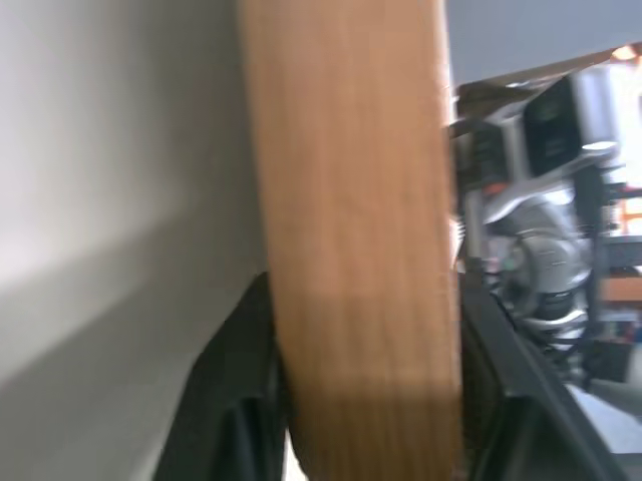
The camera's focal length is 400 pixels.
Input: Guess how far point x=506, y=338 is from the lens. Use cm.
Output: 6.5 cm
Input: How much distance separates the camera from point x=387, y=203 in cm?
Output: 5.7 cm
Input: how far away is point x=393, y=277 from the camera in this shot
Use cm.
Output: 5.8 cm
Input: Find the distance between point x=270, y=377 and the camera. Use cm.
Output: 6.0 cm
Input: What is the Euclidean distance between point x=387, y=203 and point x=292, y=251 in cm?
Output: 1.6 cm
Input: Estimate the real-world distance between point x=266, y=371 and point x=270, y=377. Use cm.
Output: 0.1 cm
